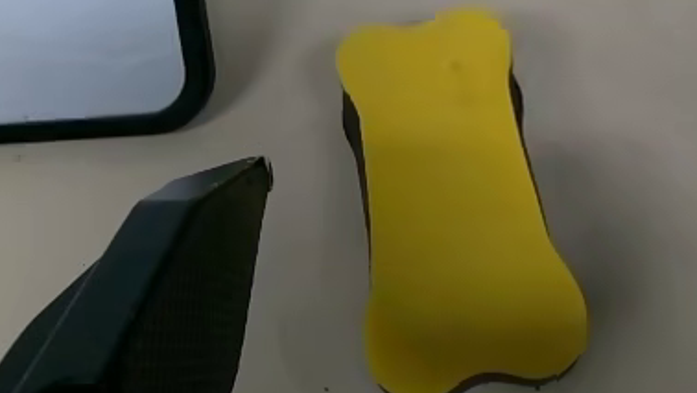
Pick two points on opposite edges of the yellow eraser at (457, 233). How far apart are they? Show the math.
Real size ≈ 6.3 cm
Opposite edges: (420, 24), (484, 379)
Size in the image = √((484 - 420)² + (379 - 24)²) = 361 px
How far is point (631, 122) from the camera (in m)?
0.142
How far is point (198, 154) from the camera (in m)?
0.139
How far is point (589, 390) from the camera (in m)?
0.126
